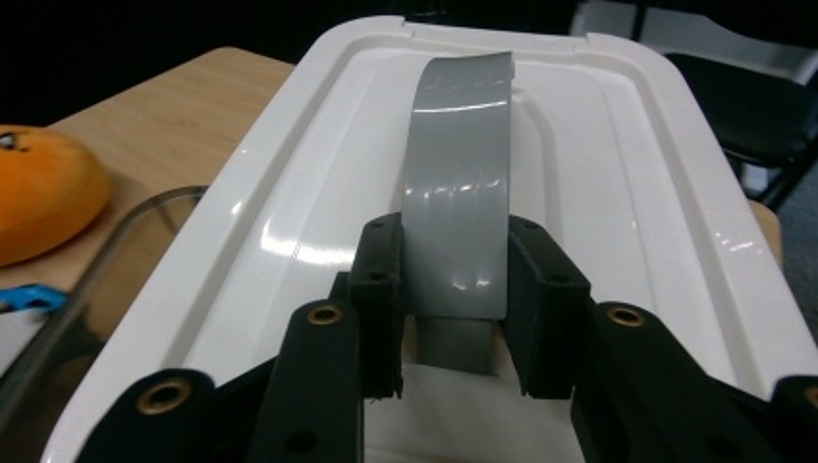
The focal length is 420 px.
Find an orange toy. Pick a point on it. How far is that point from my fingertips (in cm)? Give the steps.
Where the fingertips would meet: at (441, 255), depth ≈ 11.2 cm
Orange toy: at (54, 182), depth ≈ 35.6 cm
Forward = object depth - fingertip depth = 35.6 - 11.2 = 24.4 cm
Right of the fingertips ≈ -31.1 cm
Down from the fingertips ≈ -4.8 cm
Distance = sqrt(forward^2 + right^2 + down^2) = sqrt(24.4^2 + (-31.1)^2 + (-4.8)^2) = 39.8 cm
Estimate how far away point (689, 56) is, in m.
1.12
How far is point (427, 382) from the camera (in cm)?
10.3
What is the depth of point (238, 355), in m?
0.11
